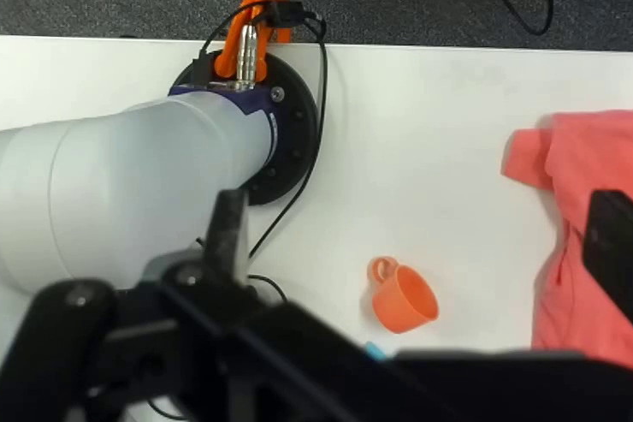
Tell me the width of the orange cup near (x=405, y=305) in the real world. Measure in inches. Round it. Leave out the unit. 2
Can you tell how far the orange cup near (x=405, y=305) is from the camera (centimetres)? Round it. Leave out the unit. 58
